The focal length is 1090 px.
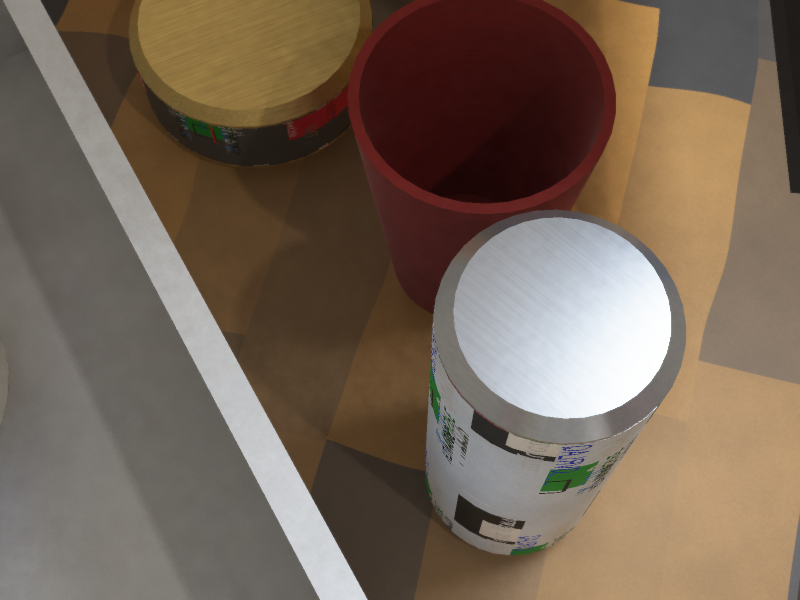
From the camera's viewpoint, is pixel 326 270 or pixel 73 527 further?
pixel 326 270

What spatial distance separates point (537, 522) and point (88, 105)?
0.156 meters

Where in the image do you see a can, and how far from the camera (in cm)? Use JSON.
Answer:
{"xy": [543, 373], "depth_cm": 22.1}

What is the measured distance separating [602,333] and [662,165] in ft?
0.609

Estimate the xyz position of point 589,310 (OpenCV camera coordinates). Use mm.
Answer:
(39, 2, 226)

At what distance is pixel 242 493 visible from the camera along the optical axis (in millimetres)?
344

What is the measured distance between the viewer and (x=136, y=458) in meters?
0.349

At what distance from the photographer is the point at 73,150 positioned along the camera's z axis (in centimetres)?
39.4

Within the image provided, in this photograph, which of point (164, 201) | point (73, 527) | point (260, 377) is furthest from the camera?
point (164, 201)

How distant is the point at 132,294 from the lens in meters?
0.372

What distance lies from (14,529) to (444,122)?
0.186 meters

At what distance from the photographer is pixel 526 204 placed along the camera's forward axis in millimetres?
276

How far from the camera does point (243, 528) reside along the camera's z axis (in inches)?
13.39

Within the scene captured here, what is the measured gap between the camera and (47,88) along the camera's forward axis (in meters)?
0.405

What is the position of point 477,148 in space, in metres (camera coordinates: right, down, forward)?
(0.026, -0.050, 0.362)

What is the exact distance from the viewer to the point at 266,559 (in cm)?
33.6

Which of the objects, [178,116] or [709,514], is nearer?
[709,514]

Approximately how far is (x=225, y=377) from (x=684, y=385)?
0.182m
